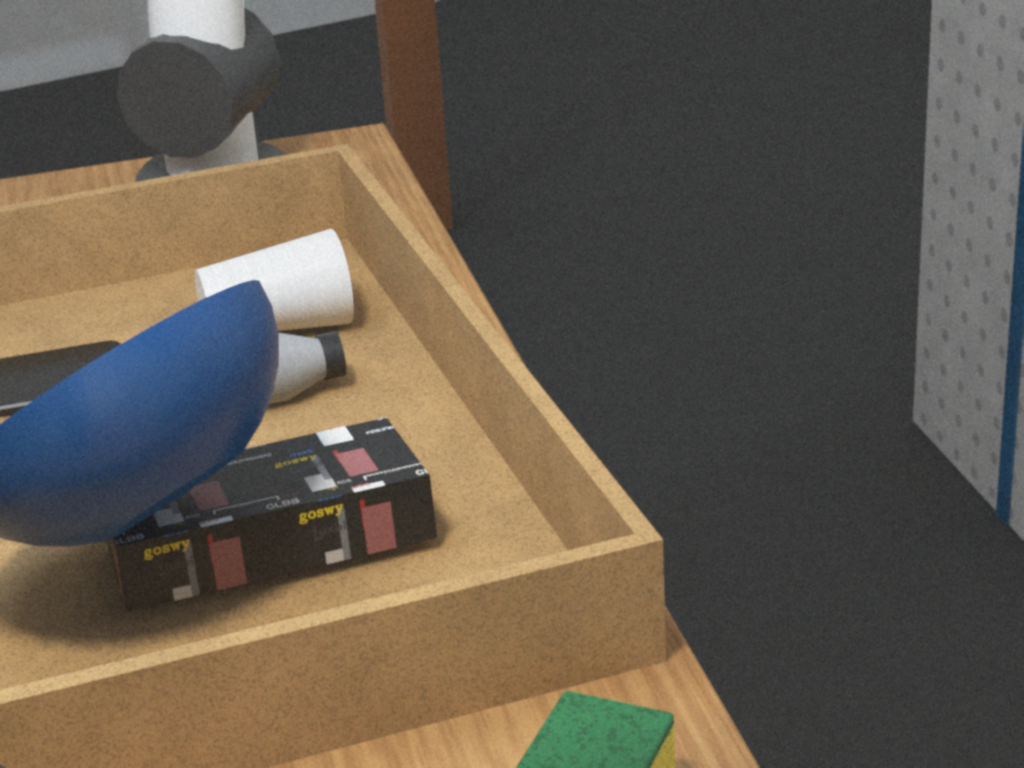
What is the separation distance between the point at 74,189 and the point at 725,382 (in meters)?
1.434

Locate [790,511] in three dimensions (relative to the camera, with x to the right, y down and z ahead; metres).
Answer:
(0.366, 0.167, 2.555)

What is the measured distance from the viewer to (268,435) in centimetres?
123.1

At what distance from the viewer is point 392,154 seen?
1.650m

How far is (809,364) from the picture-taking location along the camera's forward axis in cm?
290.9

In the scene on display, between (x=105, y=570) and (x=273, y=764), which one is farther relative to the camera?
(x=105, y=570)

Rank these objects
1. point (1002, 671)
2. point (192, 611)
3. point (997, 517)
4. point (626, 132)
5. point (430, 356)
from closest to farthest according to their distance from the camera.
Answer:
1. point (192, 611)
2. point (430, 356)
3. point (1002, 671)
4. point (997, 517)
5. point (626, 132)

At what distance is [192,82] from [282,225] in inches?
5.00

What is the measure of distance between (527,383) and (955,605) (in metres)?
1.364

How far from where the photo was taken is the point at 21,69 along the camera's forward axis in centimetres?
422.0

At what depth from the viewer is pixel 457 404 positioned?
4.107 ft

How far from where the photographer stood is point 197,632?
1046mm

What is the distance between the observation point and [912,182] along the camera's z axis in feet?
11.446

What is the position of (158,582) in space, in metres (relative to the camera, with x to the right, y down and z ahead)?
(-0.191, 0.107, 1.051)

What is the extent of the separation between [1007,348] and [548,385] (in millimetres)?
749

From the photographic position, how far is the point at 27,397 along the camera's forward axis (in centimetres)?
127.7

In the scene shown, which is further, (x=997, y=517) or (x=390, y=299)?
(x=997, y=517)
